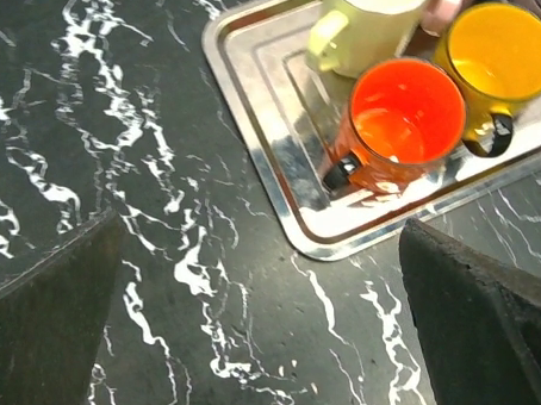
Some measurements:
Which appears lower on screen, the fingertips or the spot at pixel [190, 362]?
the spot at pixel [190, 362]
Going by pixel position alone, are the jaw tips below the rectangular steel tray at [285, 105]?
yes
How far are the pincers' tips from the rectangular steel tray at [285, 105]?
roughly 30.0 cm
